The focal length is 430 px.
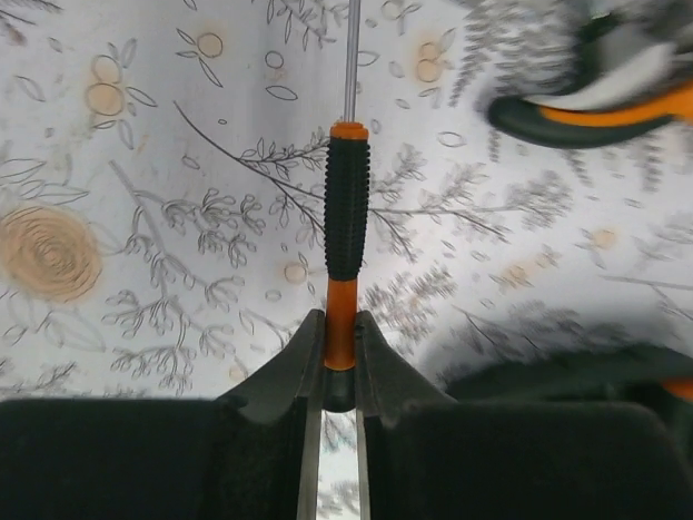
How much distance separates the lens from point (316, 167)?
167 mm

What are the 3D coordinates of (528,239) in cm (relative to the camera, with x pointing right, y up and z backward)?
(7.8, 0.9, -18.4)

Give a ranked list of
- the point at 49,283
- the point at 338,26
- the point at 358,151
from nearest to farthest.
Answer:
the point at 358,151 → the point at 338,26 → the point at 49,283

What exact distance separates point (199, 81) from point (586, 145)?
14.2cm

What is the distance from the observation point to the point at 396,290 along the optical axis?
18.6 centimetres

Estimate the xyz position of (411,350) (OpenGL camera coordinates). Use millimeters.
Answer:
(29, -41, -196)

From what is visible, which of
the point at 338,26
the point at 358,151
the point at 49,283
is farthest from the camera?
the point at 49,283

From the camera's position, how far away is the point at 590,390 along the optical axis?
0.621ft

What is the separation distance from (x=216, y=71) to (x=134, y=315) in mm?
103

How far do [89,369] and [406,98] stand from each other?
17.3 cm

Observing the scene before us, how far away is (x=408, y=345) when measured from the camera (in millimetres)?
195

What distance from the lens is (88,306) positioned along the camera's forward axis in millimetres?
177

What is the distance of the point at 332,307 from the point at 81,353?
0.120 m

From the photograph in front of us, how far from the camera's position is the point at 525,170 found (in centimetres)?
17.4

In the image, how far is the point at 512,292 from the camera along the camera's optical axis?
0.627ft

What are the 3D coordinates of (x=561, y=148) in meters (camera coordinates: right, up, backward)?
(0.080, 0.041, -0.159)

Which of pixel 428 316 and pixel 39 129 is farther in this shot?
pixel 428 316

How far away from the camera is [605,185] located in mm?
179

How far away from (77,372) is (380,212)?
14.8 cm

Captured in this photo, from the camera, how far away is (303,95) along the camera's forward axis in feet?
0.519

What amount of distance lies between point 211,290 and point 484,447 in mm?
161

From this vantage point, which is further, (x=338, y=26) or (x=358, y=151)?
(x=338, y=26)

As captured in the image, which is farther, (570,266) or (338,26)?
(570,266)
